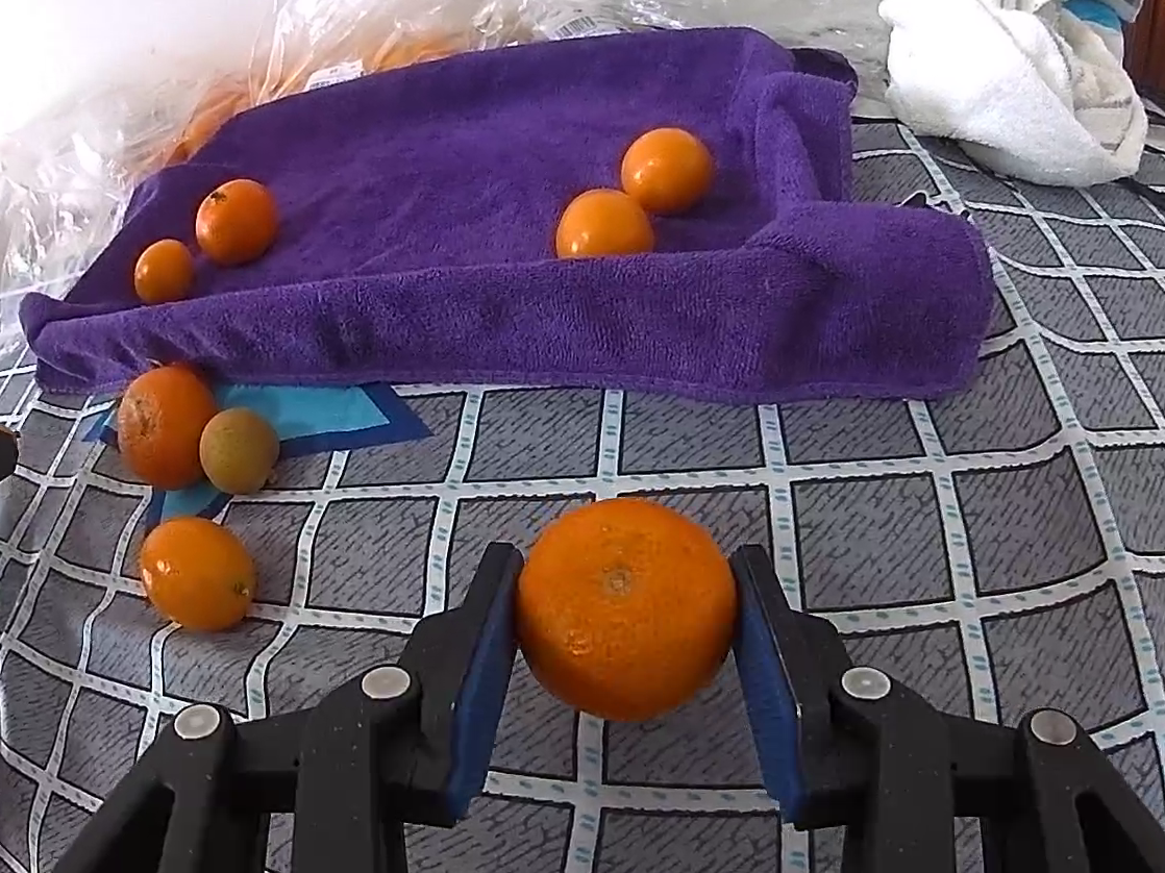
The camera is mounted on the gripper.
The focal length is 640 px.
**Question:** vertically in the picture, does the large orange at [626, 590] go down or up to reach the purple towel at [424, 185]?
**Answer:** Up

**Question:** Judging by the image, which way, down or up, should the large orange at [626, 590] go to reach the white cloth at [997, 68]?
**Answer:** Up

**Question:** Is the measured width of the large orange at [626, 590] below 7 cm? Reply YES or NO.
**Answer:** YES

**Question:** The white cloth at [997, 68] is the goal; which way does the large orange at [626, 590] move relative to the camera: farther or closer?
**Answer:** Farther

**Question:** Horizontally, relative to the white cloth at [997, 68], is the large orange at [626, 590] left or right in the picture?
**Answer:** Left

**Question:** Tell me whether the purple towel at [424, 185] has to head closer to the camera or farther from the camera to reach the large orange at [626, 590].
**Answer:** Closer

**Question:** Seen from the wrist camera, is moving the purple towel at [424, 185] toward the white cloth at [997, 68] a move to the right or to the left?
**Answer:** Right

